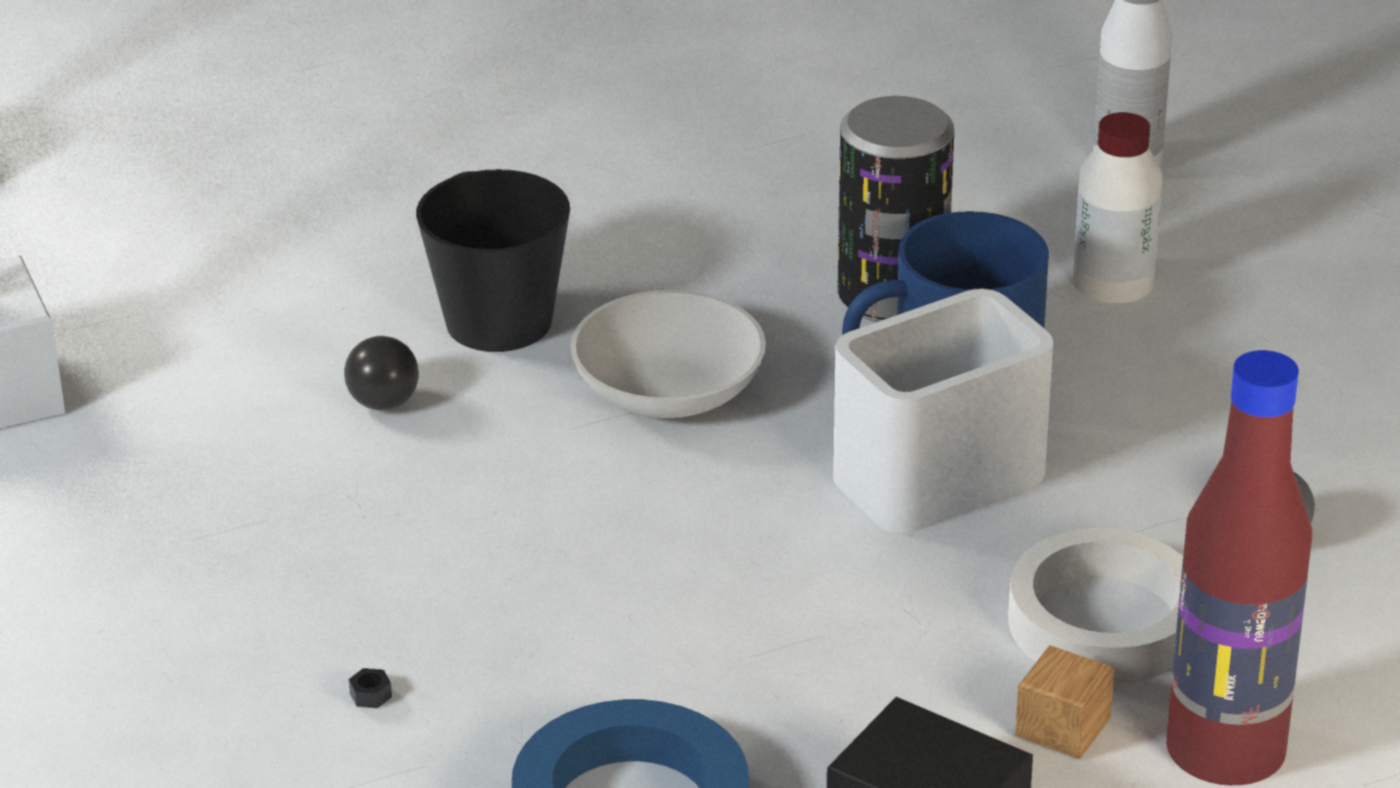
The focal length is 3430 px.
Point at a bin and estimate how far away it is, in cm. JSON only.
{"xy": [941, 410], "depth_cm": 182.5}
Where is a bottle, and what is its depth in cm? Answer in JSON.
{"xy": [1242, 589], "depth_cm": 162.2}
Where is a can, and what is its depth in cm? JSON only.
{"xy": [888, 188], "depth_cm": 196.7}
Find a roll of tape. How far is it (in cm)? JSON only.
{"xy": [1105, 562], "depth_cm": 182.3}
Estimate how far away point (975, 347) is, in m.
1.909
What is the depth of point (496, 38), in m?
2.308
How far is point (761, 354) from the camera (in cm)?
194.7
